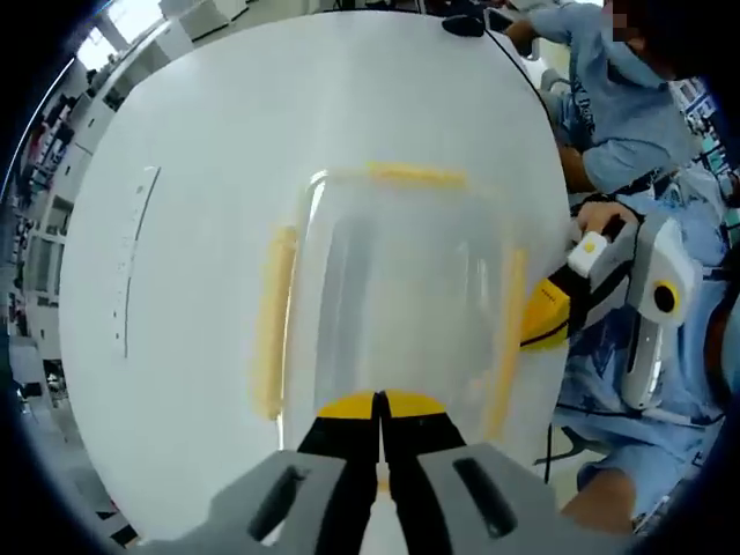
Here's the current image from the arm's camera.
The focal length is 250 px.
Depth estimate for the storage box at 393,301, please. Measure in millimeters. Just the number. 202
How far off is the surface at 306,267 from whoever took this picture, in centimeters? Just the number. 20.8
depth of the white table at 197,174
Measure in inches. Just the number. 9.0
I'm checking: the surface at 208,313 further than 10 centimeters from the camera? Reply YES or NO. YES
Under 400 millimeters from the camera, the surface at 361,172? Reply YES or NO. YES
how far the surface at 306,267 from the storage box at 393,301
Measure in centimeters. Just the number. 8.0
